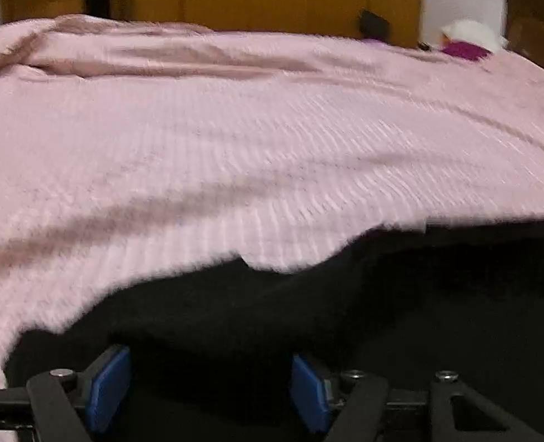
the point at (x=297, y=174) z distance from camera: 369 mm.
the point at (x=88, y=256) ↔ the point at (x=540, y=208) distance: 432 mm.
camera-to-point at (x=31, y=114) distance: 507 mm.
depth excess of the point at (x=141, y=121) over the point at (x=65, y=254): 236 mm.
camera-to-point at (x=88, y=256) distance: 252 mm.
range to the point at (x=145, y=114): 507 mm.
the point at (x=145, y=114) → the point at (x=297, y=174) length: 248 mm.
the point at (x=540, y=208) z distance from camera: 380 mm.
